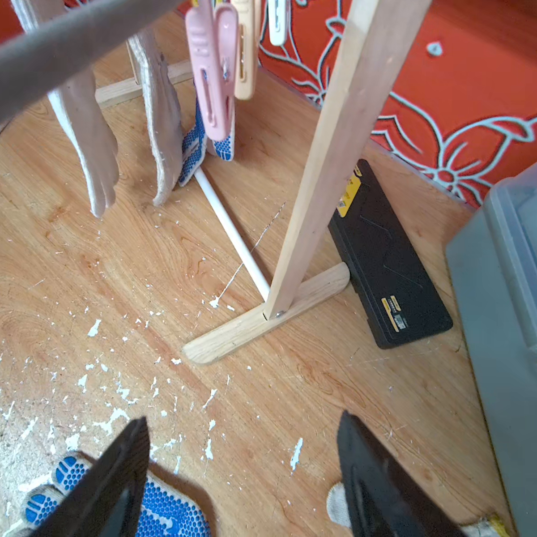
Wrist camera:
the wooden post at column 382, row 27 horizontal side vs hand - Right
wrist frame vert delta from the gripper's centerline to the wooden post at column 382, row 27 - Up by 11.1 cm
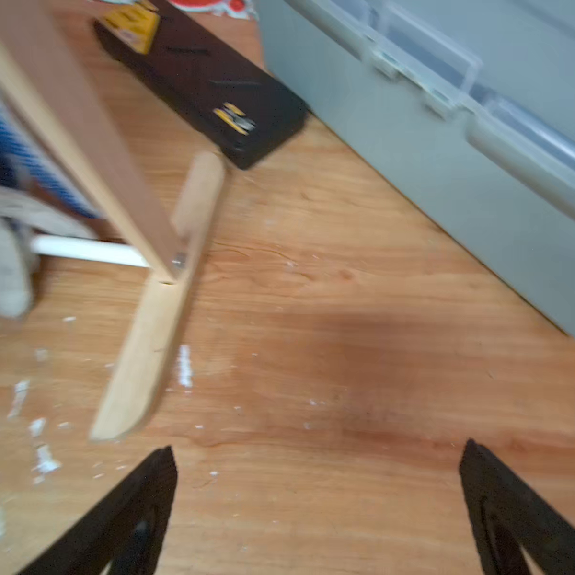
the black case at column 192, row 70 horizontal side vs hand - Left
wrist frame vert delta from the gripper's centerline to the black case - Up by 11.9 cm
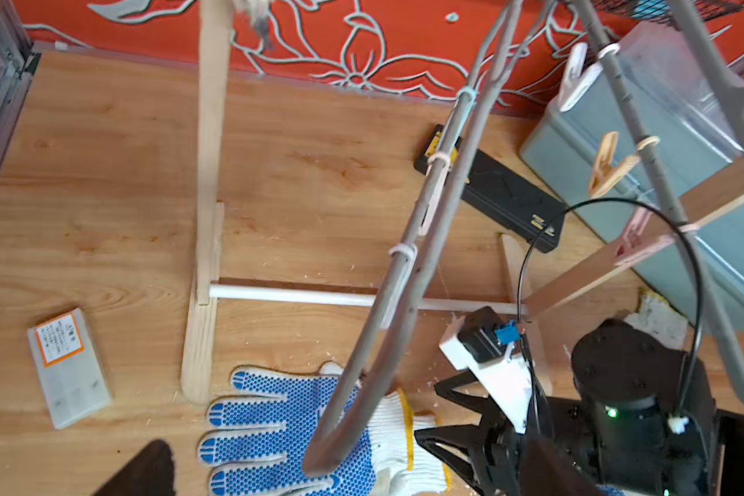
the white rod at column 222, row 290 horizontal side vs hand - Left
